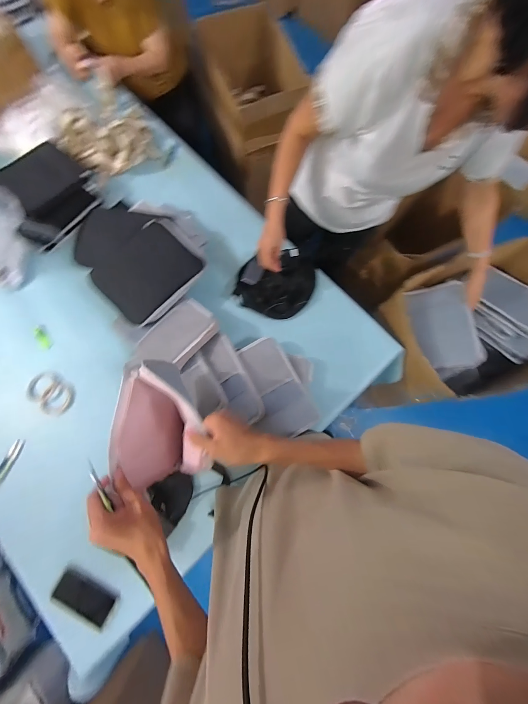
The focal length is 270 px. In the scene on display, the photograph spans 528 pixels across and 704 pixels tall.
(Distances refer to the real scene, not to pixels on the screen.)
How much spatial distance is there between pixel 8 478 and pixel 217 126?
1705 mm

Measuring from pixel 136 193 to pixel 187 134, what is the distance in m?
0.702

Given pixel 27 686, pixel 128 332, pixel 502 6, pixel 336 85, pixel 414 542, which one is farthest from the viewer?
pixel 27 686

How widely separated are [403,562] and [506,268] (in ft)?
4.719

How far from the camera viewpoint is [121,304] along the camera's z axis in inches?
31.62

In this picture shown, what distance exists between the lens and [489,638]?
0.159 m

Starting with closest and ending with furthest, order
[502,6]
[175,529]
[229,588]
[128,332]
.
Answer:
[229,588] → [502,6] → [175,529] → [128,332]

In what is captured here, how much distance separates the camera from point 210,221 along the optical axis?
1077 mm

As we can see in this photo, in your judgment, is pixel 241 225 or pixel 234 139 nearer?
pixel 241 225

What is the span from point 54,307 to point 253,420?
0.792 metres

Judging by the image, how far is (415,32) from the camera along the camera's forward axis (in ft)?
1.398

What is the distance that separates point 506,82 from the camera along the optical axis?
42.8 cm

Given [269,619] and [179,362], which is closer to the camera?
[269,619]

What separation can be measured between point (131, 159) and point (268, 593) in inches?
51.35

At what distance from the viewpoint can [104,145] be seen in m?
0.970

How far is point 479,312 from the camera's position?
990mm

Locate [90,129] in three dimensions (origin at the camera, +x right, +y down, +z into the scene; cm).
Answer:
(-64.6, -82.7, 102.0)

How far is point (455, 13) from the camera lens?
0.417 m

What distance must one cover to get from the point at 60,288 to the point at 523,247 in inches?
68.71

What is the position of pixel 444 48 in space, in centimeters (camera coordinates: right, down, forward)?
(28.0, -47.3, 42.7)

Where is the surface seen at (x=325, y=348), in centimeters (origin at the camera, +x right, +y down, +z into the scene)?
(21.1, -1.2, 93.4)

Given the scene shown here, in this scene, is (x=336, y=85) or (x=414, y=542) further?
(x=336, y=85)

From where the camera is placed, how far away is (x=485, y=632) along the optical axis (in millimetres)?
162
